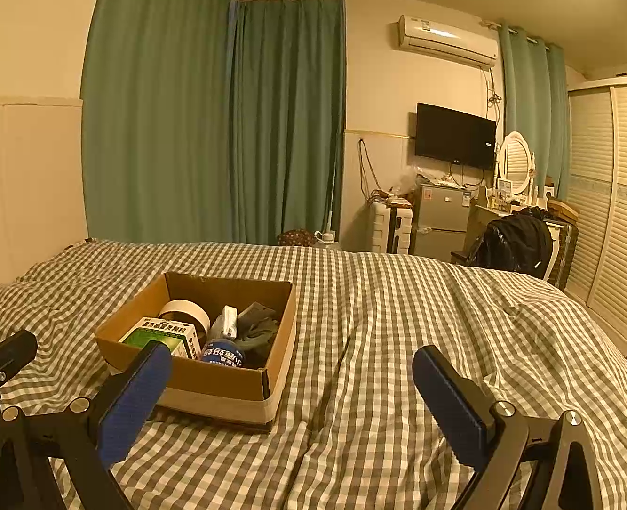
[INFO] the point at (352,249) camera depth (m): 2.43
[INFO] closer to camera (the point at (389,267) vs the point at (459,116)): point at (389,267)
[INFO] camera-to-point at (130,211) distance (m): 1.10
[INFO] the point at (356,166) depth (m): 2.24
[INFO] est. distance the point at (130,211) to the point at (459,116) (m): 2.37
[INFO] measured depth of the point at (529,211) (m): 1.24
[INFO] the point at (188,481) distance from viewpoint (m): 0.19
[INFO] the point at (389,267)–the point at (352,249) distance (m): 1.80
